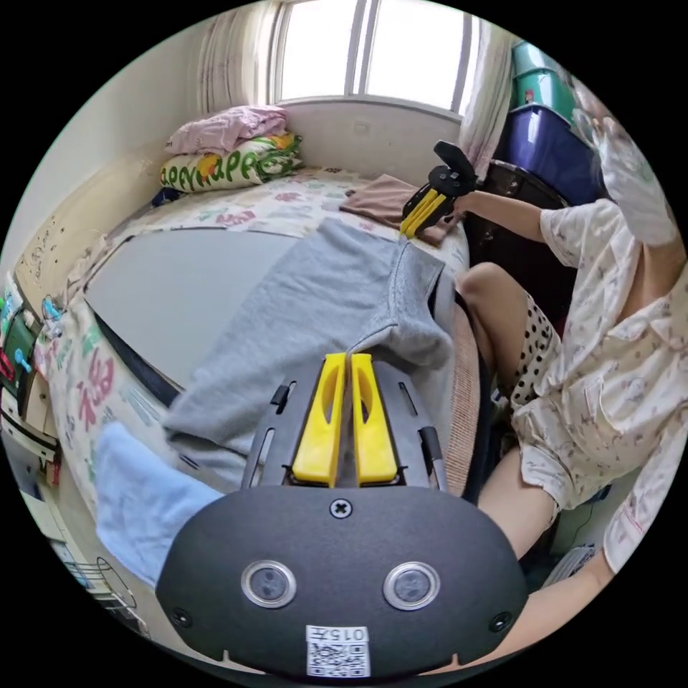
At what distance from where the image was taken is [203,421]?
0.257 meters

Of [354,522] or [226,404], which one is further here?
[226,404]

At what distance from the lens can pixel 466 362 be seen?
414 mm

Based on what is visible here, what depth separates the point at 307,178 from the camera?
1.125 meters

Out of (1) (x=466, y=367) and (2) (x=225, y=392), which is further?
(1) (x=466, y=367)

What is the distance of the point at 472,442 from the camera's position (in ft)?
1.085

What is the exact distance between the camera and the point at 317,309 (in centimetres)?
39.8

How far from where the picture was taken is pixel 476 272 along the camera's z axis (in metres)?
0.515

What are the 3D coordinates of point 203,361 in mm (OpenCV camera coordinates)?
(-273, 21, 321)

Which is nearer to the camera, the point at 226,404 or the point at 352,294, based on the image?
the point at 226,404

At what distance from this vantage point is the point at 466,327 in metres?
0.461

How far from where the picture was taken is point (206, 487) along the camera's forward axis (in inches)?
8.86

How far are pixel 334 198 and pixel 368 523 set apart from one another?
46.38 inches

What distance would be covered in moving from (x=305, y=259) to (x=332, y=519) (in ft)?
1.714

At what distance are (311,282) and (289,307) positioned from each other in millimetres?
88

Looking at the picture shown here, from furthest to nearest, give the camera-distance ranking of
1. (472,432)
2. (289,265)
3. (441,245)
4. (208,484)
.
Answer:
(441,245) → (289,265) → (472,432) → (208,484)

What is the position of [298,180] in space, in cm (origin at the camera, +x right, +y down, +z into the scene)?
(-34.3, -117.7, 107.5)

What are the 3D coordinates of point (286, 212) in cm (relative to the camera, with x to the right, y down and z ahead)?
(-26.8, -60.0, 73.0)

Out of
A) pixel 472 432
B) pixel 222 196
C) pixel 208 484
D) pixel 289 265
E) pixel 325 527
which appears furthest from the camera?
pixel 222 196

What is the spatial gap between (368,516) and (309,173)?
1.892 meters

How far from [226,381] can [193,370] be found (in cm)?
12.6

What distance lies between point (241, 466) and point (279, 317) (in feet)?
0.914

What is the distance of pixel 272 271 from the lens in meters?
0.447
